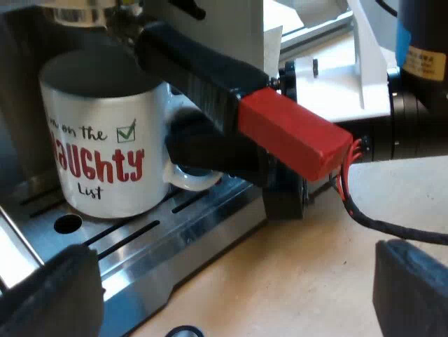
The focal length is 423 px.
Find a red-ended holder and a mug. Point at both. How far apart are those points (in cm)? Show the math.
Red-ended holder: pixel (280, 126), depth: about 16.9 cm
Mug: pixel (105, 140), depth: about 26.5 cm
Gap in the image plane: about 9.7 cm
Depth gap = 26.5 - 16.9 = 9.6 cm
Distance = sqrt(gap in the image plane^2 + depth gap^2) = sqrt(9.7^2 + 9.6^2) = 13.6 cm
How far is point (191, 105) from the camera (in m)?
0.280
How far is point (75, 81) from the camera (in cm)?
26.9
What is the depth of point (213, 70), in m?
0.190
